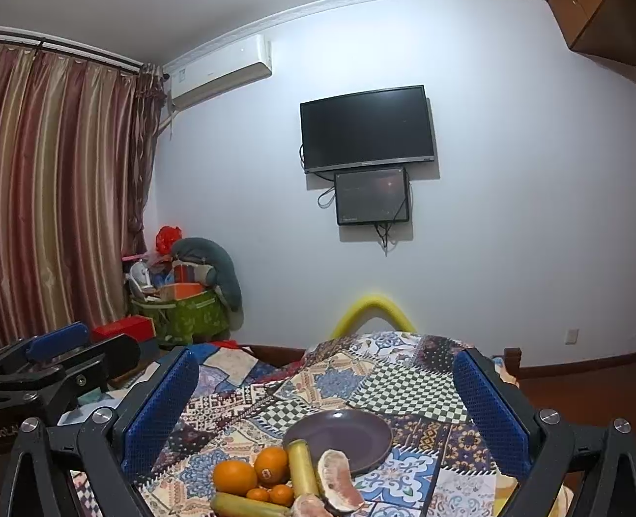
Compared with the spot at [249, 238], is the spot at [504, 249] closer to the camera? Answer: yes
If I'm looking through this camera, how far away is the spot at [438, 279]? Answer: about 1.56 meters
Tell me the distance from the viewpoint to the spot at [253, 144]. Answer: about 1.84 meters
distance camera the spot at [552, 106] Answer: about 1.18 meters
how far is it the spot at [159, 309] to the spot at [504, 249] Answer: about 2.02 meters
